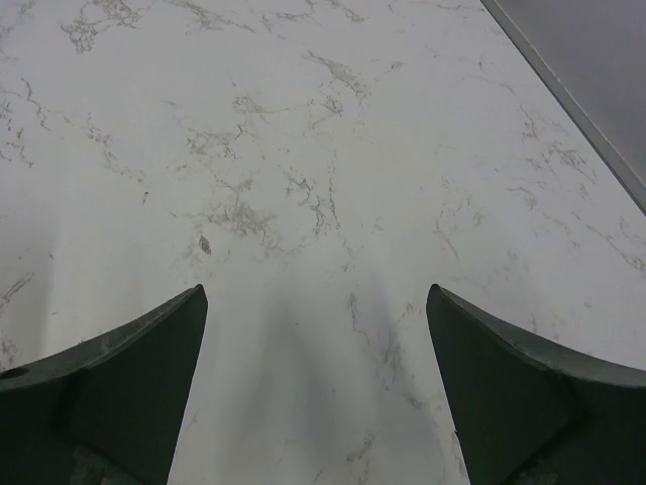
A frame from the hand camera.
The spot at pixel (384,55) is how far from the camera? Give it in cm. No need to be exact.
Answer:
33cm.
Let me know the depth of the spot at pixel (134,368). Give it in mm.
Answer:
The spot at pixel (134,368) sits about 94mm away.
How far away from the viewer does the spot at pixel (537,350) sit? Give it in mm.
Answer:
Maybe 88mm.
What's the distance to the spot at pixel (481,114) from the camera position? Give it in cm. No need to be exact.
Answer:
30cm, roughly.
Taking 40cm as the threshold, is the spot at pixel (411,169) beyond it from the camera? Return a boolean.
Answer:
False
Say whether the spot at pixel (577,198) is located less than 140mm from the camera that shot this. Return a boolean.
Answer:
False
